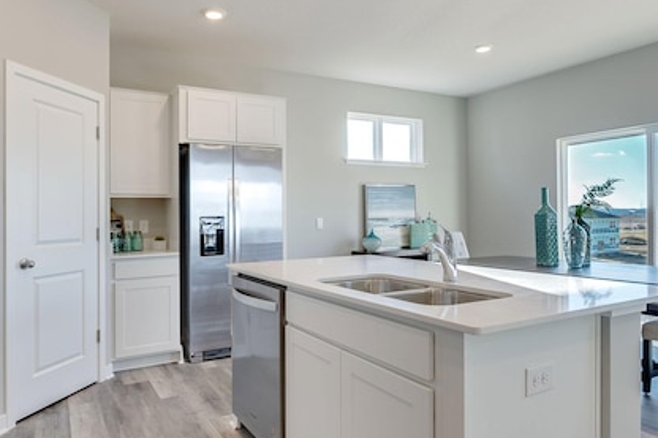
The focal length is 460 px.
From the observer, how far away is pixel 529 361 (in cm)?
141

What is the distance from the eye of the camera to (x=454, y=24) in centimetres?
393

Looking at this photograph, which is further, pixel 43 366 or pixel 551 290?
pixel 43 366

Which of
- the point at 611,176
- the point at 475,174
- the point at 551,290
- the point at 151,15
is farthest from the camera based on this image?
the point at 475,174

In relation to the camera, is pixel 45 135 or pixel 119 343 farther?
pixel 119 343

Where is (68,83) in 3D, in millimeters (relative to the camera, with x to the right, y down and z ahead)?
(-1782, -925, 3007)

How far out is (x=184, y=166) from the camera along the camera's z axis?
393 centimetres

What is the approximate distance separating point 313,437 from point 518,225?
4677 millimetres

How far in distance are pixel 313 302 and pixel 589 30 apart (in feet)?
12.4

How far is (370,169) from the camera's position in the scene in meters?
5.72

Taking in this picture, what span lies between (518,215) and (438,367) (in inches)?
197

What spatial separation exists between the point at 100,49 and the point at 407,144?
3932 mm

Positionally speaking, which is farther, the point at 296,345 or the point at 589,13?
the point at 589,13

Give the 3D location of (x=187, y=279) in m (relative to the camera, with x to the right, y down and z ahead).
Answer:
(-1.23, 0.52, 3.84)

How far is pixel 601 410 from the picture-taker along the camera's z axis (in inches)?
62.8

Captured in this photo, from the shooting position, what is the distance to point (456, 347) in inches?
50.3

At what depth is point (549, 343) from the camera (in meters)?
1.46

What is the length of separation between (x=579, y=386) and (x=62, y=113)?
3.25m

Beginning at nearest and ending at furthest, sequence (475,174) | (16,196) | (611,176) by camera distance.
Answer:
(16,196) → (611,176) → (475,174)

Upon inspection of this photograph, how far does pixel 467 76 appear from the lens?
18.0 feet

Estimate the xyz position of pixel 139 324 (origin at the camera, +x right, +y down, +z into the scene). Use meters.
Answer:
(-1.56, 0.87, 3.64)

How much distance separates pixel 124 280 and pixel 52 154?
45.7 inches

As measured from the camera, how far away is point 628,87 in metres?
4.76
